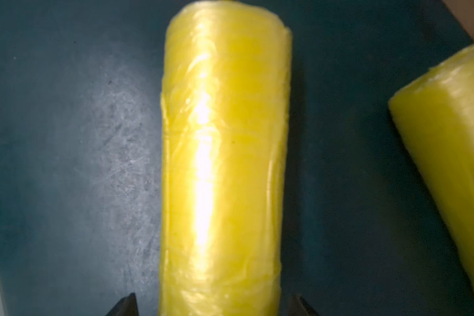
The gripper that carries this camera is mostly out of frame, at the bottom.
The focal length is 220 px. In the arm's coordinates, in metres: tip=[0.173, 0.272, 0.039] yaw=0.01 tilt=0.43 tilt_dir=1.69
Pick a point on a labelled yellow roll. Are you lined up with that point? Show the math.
Labelled yellow roll: pixel (449, 109)
Where the gripper would land: (207, 311)
Offset right in the picture ~ 0.097 m
Offset up in the picture ~ 0.081 m
Picture right, in the arm's axes = (cos(yaw), sin(yaw)) = (cos(0.01), sin(0.01)) = (1.000, 0.010)
Picture up, in the arm's axes = (-sin(yaw), cos(yaw)) = (-0.010, 1.000)
Move = offset right * picture right + offset up * picture up = 0.097 * (1.000, 0.010) + 0.081 * (-0.010, 1.000) = (0.096, 0.082) m
Goal = tip + move = (0.173, 0.272) + (0.096, 0.082) = (0.269, 0.354) m
Length of the move = sqrt(0.096**2 + 0.082**2) = 0.126 m
Lined up (within 0.02 m)? 0.126 >= 0.02, so no
